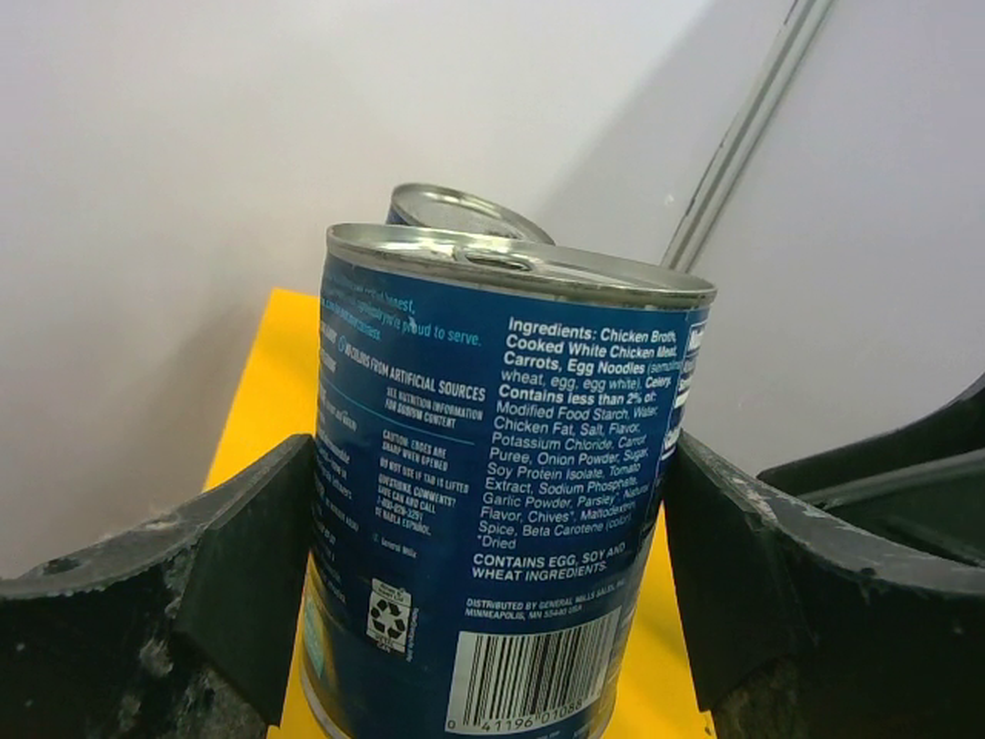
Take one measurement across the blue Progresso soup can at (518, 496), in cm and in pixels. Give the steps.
Actual size ≈ 6.7 cm
Opposite edges: (318, 476), (654, 511)
Apparent size = √((654 - 318)² + (511 - 476)²) = 338 px
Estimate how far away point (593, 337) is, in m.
0.097
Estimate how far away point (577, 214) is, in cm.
58.9
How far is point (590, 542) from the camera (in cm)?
10.9
